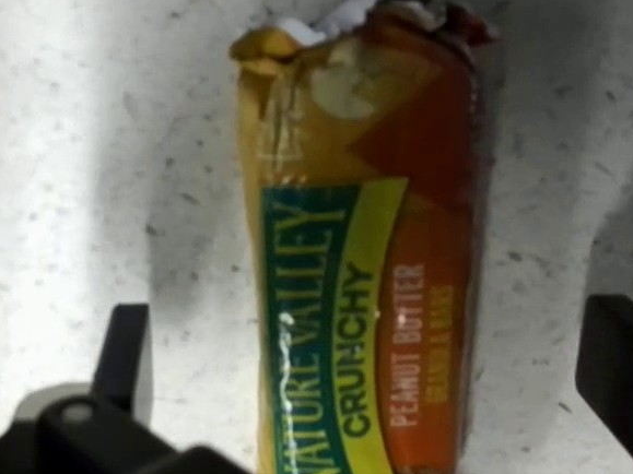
The z-distance from the camera to the surface at x=448, y=30 is 0.133 m.
Seen from the camera, the surface at x=363, y=473 lies at a depth of 0.158 m.
Comparing how far the yellow bar seen at x=362, y=261 and the surface at x=174, y=257 are from the camera, the farther is the surface at x=174, y=257.
The surface at x=224, y=90 is at a depth of 0.154 m.
As far as I can tell, the surface at x=612, y=460 is 0.194 m from the camera.
Between the surface at x=24, y=442 and the surface at x=621, y=189, the object deeper in the scene is the surface at x=621, y=189.
